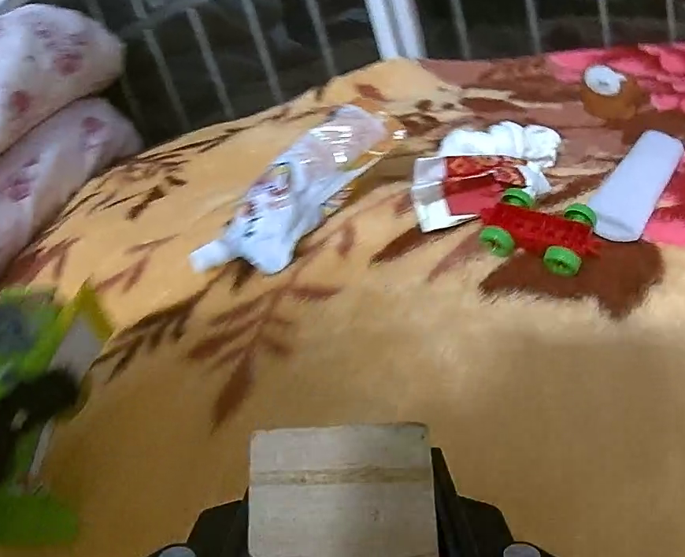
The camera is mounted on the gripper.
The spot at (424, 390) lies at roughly 19.7 centimeters from the camera.
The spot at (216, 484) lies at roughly 16.5 centimeters from the camera.
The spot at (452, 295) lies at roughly 24.7 centimeters from the camera.
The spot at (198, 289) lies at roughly 30.9 centimeters from the camera.
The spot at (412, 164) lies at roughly 38.0 centimeters from the camera.
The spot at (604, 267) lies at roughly 23.1 centimeters from the camera.
